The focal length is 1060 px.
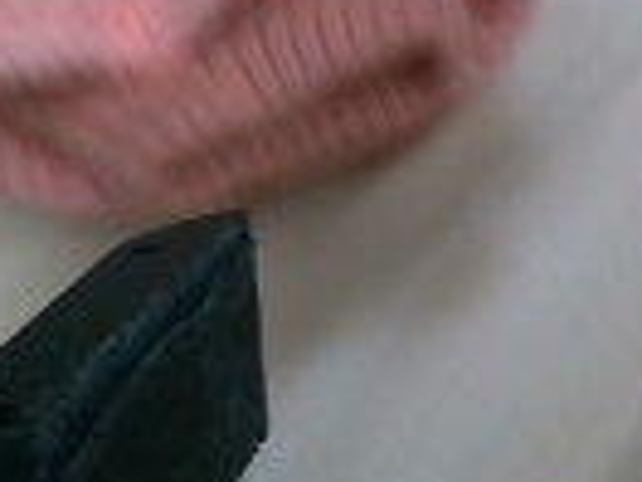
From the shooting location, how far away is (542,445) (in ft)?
0.52

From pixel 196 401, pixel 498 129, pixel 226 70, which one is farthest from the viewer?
pixel 498 129

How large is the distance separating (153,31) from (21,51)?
0.056 ft

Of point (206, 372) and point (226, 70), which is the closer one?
point (206, 372)

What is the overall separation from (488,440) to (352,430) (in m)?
0.02

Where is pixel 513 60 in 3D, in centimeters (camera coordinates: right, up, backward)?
(3.5, 3.3, -19.3)

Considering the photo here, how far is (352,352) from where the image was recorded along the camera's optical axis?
17.2 centimetres

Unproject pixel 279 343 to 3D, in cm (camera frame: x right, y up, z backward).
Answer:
(-0.6, -1.6, -17.5)

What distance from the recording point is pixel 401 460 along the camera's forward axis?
0.534 ft

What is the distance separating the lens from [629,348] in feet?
0.54

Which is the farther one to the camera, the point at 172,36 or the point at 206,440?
the point at 172,36

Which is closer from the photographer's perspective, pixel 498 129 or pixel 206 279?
pixel 206 279

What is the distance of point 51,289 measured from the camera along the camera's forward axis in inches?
7.36

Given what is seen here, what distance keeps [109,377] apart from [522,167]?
12.1 centimetres

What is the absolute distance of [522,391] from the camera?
0.537 feet

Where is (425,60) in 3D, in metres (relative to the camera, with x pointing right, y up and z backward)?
(0.015, 0.025, -0.150)

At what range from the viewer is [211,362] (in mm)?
86

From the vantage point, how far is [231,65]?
0.15m

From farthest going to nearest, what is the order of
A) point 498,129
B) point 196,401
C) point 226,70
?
point 498,129
point 226,70
point 196,401

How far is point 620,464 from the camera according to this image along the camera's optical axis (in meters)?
0.15

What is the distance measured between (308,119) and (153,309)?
7.8 cm
